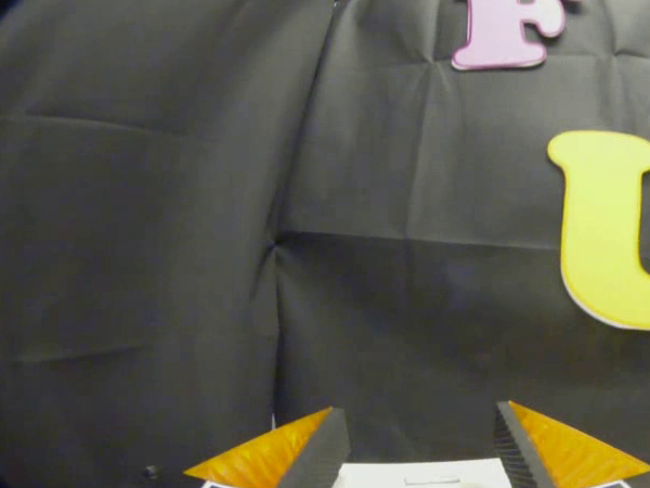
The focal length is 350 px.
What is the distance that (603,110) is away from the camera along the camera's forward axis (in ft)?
1.262

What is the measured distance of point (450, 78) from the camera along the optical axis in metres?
0.574

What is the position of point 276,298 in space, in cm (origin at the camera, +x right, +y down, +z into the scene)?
(-10.4, 12.7, 71.2)

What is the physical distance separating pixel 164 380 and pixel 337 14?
105.5 cm

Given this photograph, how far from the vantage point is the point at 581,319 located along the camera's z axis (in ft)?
1.276

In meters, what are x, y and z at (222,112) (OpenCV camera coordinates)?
(-0.213, -0.280, 0.608)

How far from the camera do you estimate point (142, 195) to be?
0.514 m

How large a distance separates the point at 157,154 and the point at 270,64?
34.0 cm

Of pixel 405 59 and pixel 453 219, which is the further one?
pixel 405 59

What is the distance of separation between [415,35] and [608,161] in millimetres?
542

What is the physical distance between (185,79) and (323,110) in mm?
323

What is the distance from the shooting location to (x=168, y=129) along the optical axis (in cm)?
53.4

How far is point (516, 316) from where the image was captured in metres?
0.453

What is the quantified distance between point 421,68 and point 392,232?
403 millimetres

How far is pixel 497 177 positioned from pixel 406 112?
0.806 ft

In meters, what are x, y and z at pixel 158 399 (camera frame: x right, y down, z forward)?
(-0.320, 0.298, 0.511)

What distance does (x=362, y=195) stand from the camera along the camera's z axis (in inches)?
25.05

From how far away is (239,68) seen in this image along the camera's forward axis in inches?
24.35

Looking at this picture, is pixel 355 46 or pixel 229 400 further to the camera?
pixel 355 46

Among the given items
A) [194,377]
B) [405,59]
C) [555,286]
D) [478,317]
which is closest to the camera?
[555,286]

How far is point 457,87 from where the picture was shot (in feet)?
1.843

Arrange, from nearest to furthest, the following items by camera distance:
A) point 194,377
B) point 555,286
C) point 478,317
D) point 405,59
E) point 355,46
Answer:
point 555,286, point 478,317, point 194,377, point 405,59, point 355,46
